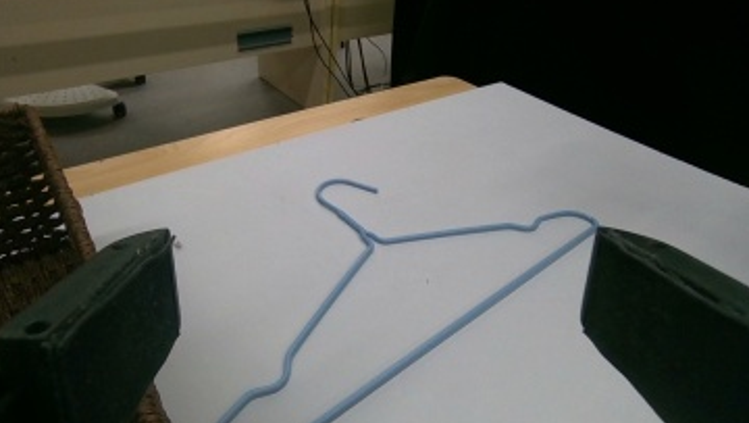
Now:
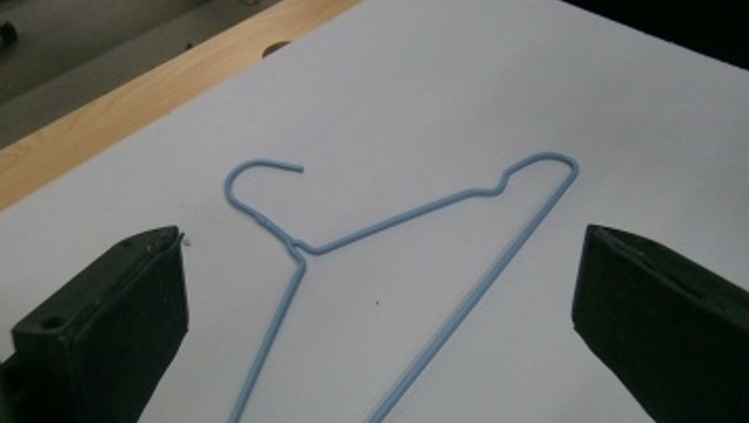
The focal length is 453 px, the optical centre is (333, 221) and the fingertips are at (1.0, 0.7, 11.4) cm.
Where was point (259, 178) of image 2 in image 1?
[342, 190]
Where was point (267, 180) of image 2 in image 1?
[349, 192]
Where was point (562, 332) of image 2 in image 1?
[571, 334]
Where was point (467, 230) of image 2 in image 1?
[503, 249]
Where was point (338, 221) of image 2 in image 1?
[402, 226]
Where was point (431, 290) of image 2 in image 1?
[471, 282]
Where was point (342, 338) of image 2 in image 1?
[397, 298]
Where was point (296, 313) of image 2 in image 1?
[362, 277]
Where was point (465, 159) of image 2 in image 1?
[505, 205]
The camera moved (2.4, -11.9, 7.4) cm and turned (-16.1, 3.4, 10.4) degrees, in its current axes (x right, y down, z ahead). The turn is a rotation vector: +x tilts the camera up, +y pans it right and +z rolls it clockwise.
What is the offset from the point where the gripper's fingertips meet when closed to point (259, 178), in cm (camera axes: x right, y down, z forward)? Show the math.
Match in image 1: (342, 190)
Lens distortion: small
Corrected for the turn = (342, 190) rotated by (16.1, -3.4, -10.4) degrees = (297, 58)
Parallax in y = 58 - 178 = -120 px
Pixels from centre = 58 - 221 = -163 px
Depth = (focal length × move down - pixels from centre × move ahead) / parallax = (453 × (-11.9) - (-163) × 7.4) / (-120) = (-5390.7 - (-1206.2)) / (-120) = -4184.5 / (-120) = 34.9 cm
Right of the camera = (x - centre x) × depth / focal length = (259 - 333) × 34.9 / 453 = -5.7 cm
Down from the camera = (y - centre y) × depth / focal length = (178 - 221) × 34.9 / 453 = -3.3 cm
Offset = (right, down, depth) - fingertips = (-5.7, -3.3, 34.9) - (1.0, 0.7, 11.4) = (-6.7, -4.0, 23.5) cm
Between the fingers? no
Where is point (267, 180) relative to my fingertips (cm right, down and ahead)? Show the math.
Match in image 1: (349, 192)
Lens distortion: small
Corrected for the turn = (349, 192) rotated by (16.1, -3.4, -10.4) degrees = (304, 59)
Parallax in y = 59 - 180 = -121 px
Pixels from centre = 59 - 221 = -162 px
Depth = (focal length × move down - pixels from centre × move ahead) / parallax = (453 × (-11.9) - (-162) × 7.4) / (-121) = (-5390.7 - (-1198.8)) / (-121) = -4191.9 / (-121) = 34.6 cm
Right of the camera = (x - centre x) × depth / focal length = (267 - 333) × 34.6 / 453 = -5.0 cm
Down from the camera = (y - centre y) × depth / focal length = (180 - 221) × 34.6 / 453 = -3.1 cm
Offset = (right, down, depth) - fingertips = (-5.0, -3.1, 34.6) - (1.0, 0.7, 11.4) = (-6.0, -3.8, 23.2) cm
Between the fingers? no
